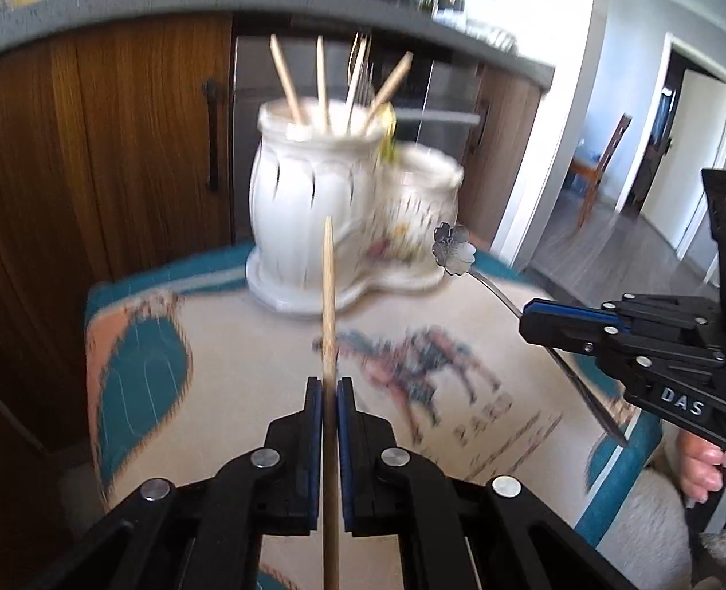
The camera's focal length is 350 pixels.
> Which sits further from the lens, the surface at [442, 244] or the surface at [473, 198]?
surface at [473, 198]
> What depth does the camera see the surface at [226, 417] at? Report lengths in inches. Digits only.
8
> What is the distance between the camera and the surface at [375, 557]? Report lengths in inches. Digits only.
6
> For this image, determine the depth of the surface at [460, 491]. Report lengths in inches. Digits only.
3
